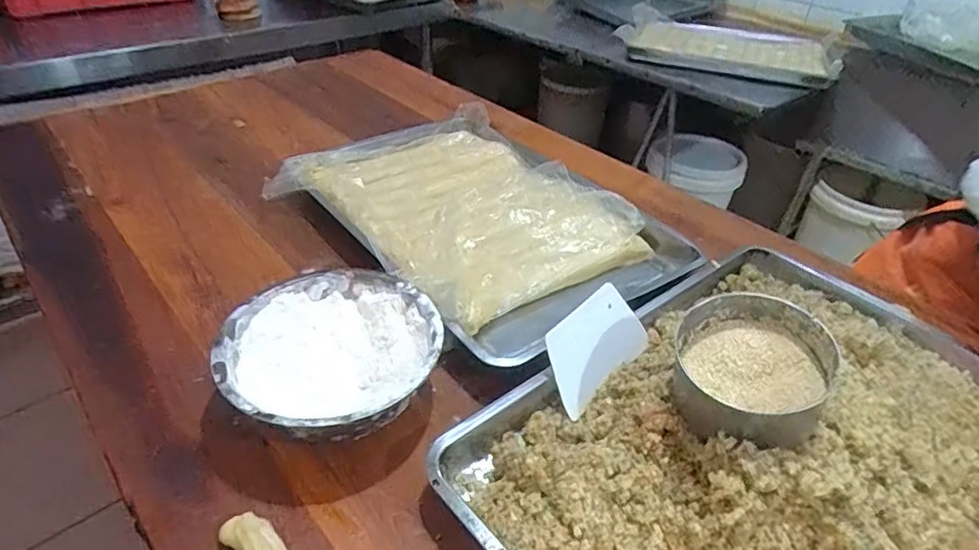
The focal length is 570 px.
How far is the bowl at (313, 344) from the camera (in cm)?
60.9
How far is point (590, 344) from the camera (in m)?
0.627
